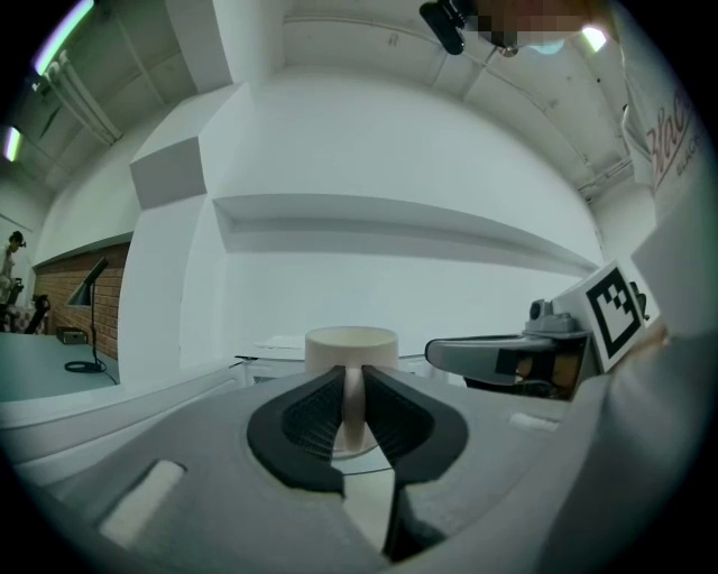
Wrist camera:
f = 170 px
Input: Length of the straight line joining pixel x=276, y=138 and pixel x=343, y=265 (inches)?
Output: About 25.5 in.
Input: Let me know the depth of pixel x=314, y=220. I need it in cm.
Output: About 68.2 cm.
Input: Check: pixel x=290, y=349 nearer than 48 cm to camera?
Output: Yes.
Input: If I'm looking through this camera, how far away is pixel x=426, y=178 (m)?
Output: About 0.608 m.
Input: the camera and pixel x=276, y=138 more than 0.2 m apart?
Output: Yes.
